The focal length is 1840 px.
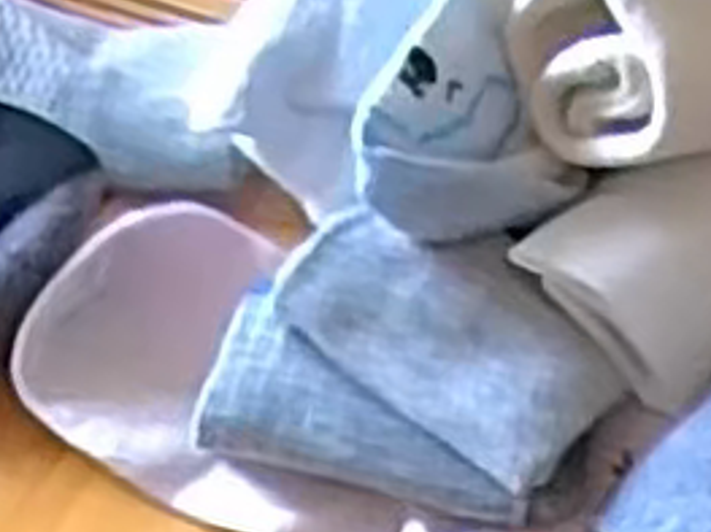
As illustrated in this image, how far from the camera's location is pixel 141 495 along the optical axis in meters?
0.451

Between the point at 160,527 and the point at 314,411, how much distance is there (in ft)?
0.157

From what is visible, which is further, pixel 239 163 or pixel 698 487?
pixel 239 163

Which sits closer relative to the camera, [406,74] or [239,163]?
[406,74]

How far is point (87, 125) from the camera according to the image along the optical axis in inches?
20.42

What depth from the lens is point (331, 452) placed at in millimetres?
434

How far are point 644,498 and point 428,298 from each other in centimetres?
7.0

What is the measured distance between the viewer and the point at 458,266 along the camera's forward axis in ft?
1.463

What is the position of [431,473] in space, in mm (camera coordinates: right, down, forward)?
(18, 49, 433)

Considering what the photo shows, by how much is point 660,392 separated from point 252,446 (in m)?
0.101

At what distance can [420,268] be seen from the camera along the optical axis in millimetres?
443

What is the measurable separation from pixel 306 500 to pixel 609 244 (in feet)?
0.318

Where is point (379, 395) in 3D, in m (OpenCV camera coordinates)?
(0.006, 0.031, 0.437)

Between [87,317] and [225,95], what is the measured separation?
0.225ft

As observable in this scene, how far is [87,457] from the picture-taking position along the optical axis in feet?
1.499

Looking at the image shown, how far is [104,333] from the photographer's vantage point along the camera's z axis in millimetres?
485

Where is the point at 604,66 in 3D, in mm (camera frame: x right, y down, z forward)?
(58, -47, 428)

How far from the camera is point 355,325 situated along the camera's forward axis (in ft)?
1.445

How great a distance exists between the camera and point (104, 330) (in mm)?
485

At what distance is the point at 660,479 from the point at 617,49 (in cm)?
10.0
